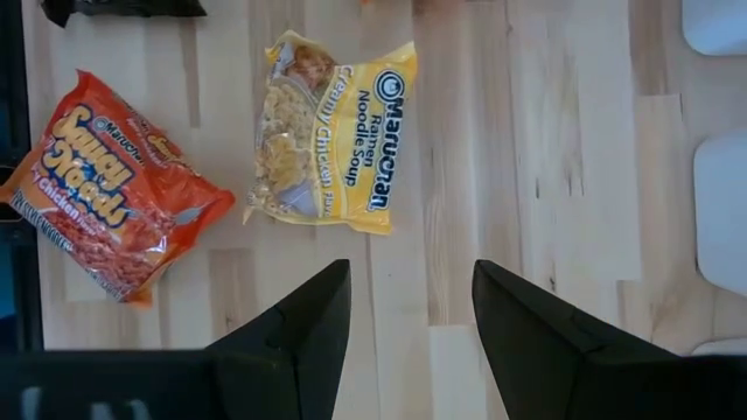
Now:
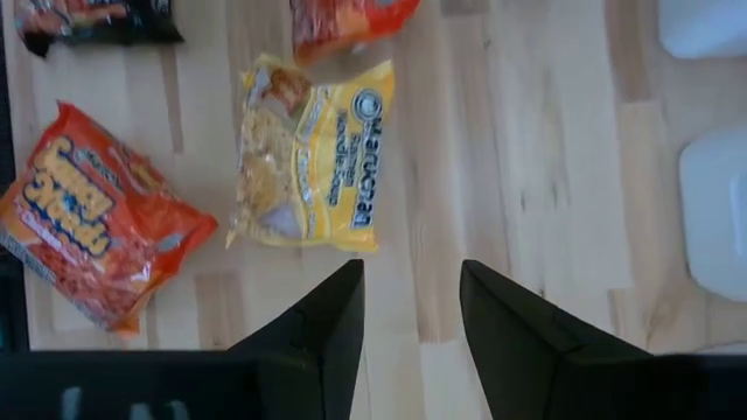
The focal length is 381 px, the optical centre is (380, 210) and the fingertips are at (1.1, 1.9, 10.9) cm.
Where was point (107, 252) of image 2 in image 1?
[125, 223]
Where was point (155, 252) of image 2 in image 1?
[173, 225]
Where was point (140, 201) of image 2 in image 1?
[159, 173]
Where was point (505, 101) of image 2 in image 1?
[524, 89]
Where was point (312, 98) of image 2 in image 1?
[335, 77]
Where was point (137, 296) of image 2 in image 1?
[153, 268]
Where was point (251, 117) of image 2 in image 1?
[274, 93]
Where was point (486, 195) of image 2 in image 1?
[501, 182]
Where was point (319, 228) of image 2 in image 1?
[336, 207]
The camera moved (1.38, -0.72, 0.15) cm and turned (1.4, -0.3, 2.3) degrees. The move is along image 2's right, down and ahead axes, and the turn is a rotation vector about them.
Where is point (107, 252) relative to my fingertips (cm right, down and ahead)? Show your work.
Same point in image 1: (125, 223)
Lens distortion: small
With the camera's turn undone = (125, 223) rotated by (-1.4, 0.3, -2.3) degrees = (128, 242)
Shift in x = 128 - 107 = 21 px
Pixels from centre = 128 - 380 = -252 px
Depth = (focal length × move right - pixels from centre × move ahead) / shift = (381 × 1.38 - (-252) × 0.15) / 21 = (525.78 - (-37.8)) / 21 = 563.58 / 21 = 26.8 cm
Right of the camera ≈ -19.4 cm
Down from the camera ≈ 3.0 cm
Offset = (right, down, depth) - fingertips = (-19.4, 3.0, 26.8) - (1.1, 1.9, 10.9) = (-20.5, 1.1, 15.9) cm
If I closed now, would that point be between the fingertips? no
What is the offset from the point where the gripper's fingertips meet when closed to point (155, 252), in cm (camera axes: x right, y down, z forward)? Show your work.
Same point in image 1: (173, 225)
Lens distortion: small
With the camera's turn undone = (173, 225) rotated by (-1.4, 0.3, -2.3) degrees = (176, 243)
Shift in x = 176 - 155 = 21 px
Pixels from centre = 176 - 380 = -204 px
Depth = (focal length × move right - pixels from centre × move ahead) / shift = (381 × 1.38 - (-204) × 0.15) / 21 = (525.78 - (-30.6)) / 21 = 556.38 / 21 = 26.5 cm
Right of the camera ≈ -15.8 cm
Down from the camera ≈ 3.0 cm
Offset = (right, down, depth) - fingertips = (-15.8, 3.0, 26.5) - (1.1, 1.9, 10.9) = (-16.9, 1.1, 15.6) cm
If I closed now, would that point be between the fingertips? no
